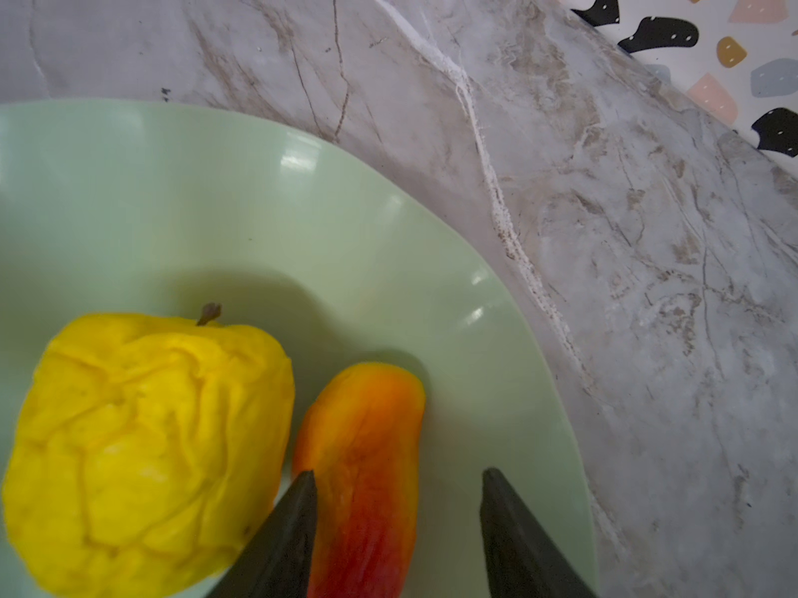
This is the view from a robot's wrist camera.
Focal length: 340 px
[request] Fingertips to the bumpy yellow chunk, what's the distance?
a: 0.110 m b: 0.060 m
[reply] b
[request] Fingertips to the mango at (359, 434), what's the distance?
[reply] 0.017 m.
